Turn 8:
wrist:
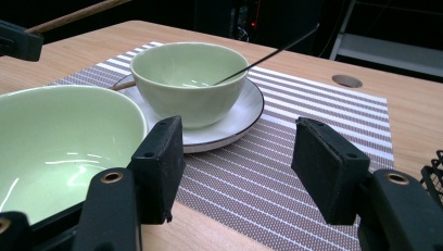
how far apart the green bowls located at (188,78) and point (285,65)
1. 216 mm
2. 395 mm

1.

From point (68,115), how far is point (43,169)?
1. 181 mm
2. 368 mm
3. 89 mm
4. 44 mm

4.

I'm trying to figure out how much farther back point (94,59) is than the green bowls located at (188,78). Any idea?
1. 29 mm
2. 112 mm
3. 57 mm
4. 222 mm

2.

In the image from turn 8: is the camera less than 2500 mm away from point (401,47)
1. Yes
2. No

1.

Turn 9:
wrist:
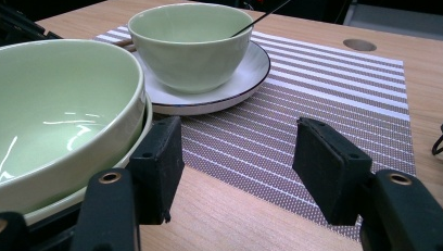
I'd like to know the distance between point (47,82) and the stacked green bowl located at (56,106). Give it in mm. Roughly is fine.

17 mm

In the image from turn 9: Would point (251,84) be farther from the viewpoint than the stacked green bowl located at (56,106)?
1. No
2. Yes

2.

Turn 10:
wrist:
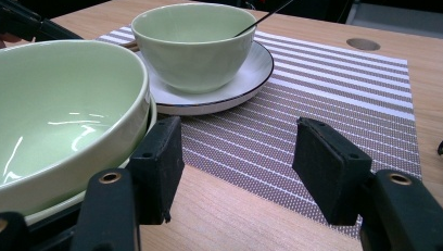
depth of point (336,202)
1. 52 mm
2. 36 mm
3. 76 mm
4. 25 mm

3.

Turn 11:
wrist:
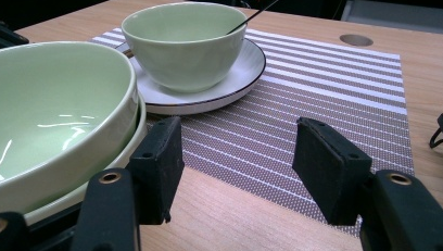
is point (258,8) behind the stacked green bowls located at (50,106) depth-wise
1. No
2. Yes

2.

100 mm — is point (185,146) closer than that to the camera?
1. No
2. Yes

1.

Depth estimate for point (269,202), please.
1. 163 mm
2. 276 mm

1.

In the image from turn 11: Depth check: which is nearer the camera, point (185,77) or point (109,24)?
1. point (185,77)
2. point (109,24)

1.

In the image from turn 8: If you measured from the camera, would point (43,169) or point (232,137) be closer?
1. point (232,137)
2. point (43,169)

2.

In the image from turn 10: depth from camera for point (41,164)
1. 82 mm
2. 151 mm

2.

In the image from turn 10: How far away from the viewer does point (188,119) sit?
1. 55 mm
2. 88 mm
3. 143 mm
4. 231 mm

4.

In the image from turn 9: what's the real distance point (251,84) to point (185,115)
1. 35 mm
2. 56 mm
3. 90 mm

3.

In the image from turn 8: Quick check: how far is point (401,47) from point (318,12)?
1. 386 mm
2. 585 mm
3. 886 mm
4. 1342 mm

2.

